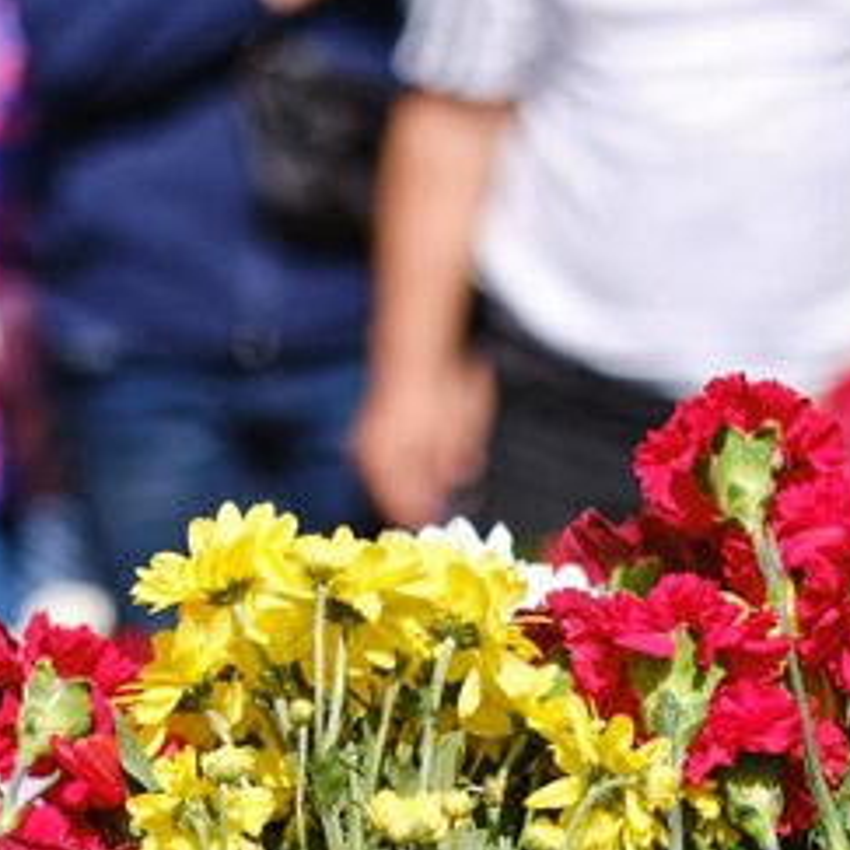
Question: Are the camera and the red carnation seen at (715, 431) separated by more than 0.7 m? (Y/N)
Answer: Y.

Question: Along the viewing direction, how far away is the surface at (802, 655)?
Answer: 1.44 m.

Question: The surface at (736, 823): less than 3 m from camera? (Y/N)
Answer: Y.

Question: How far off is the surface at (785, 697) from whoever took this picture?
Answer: 1.43 m.

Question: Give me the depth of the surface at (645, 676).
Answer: 1.44 m.

